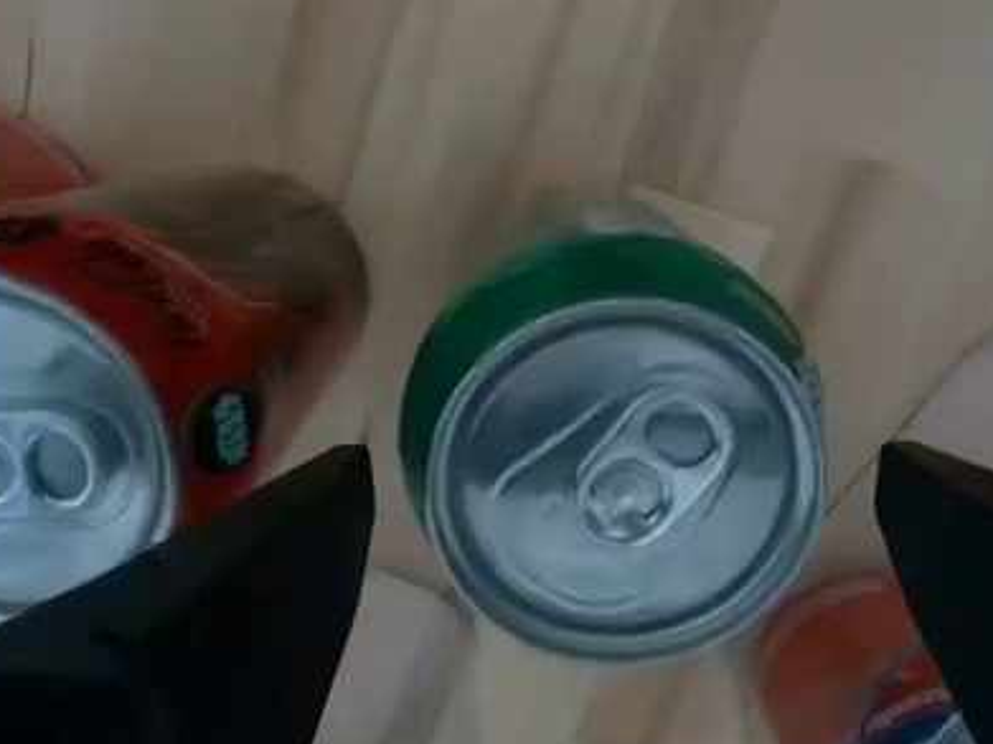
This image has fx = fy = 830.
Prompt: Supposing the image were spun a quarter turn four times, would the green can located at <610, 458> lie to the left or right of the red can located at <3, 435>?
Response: right

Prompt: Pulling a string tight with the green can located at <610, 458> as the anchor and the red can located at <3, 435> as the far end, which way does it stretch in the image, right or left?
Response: left

